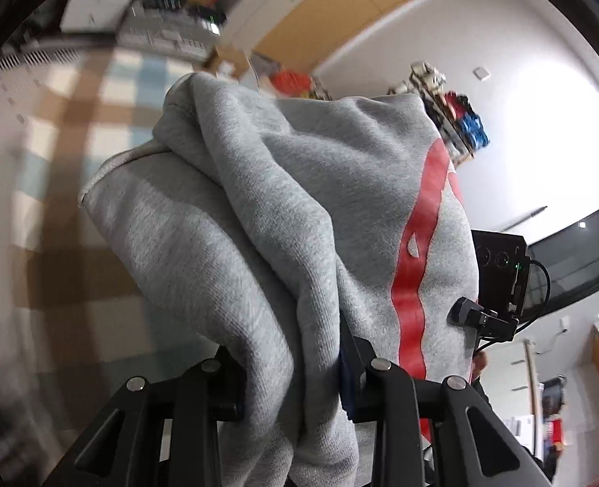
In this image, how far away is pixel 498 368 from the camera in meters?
1.288

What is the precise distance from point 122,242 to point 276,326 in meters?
0.073

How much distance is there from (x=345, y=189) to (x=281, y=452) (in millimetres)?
131

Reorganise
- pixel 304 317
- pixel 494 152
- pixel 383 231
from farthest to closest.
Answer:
pixel 494 152
pixel 383 231
pixel 304 317

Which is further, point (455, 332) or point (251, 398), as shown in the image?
point (455, 332)

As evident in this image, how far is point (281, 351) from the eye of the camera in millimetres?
81

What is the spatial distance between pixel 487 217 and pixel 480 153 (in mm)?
406

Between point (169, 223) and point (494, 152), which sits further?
point (494, 152)

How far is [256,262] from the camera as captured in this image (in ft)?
0.304

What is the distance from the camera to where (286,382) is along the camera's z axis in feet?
0.258

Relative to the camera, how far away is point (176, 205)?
0.097m

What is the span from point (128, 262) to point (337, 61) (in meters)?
2.396

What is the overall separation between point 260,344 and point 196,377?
0.025 meters

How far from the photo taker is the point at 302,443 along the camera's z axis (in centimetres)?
7.9

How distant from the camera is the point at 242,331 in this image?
7.6cm

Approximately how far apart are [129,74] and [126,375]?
41.7 cm

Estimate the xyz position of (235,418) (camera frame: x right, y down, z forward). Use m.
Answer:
(-0.020, 0.055, 0.064)

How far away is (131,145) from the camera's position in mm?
252

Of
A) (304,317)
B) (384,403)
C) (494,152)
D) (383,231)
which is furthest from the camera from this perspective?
(494,152)

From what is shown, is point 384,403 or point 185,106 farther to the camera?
point 185,106

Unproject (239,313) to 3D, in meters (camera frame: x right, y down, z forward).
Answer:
(-0.019, 0.022, 0.078)

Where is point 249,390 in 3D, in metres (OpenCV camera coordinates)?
(-0.016, 0.048, 0.072)

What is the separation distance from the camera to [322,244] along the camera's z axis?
93mm
